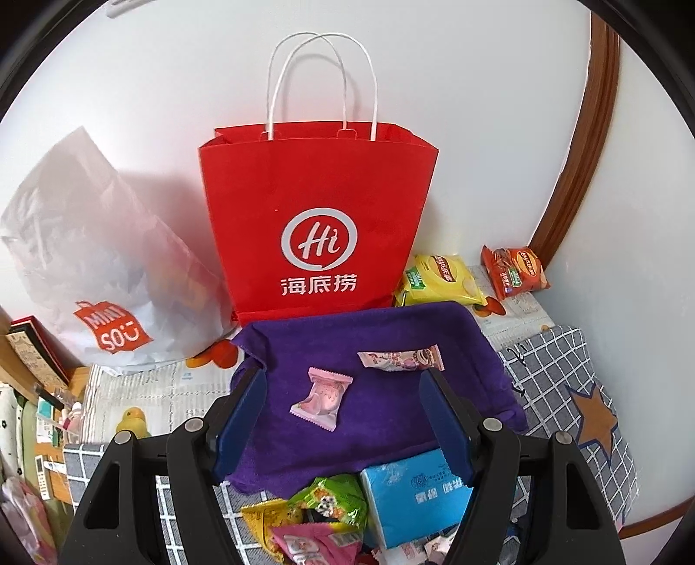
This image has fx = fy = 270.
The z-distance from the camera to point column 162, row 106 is 19.2 centimetres.
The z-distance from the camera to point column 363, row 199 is 25.8 centimetres.
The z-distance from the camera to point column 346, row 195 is 25.2 centimetres.
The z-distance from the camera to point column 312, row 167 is 22.2 centimetres.
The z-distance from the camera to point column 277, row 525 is 18.0 centimetres.
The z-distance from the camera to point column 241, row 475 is 21.2 centimetres.
